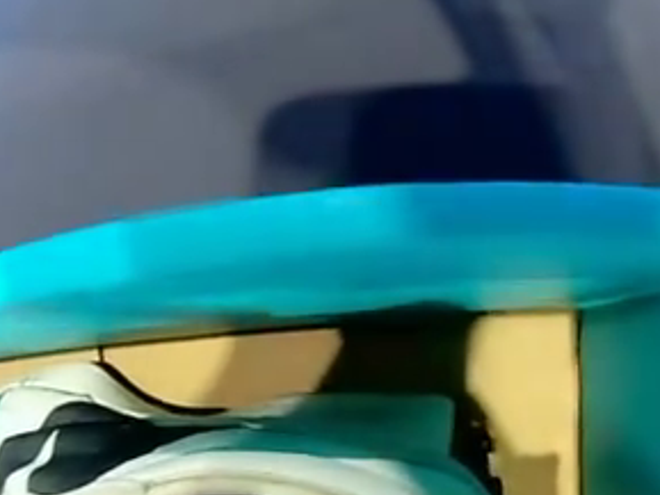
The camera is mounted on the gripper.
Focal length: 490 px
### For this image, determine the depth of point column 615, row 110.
196 mm

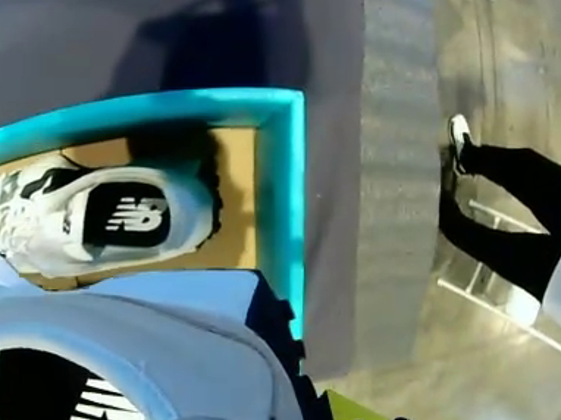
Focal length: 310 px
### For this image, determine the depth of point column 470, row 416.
1712 mm

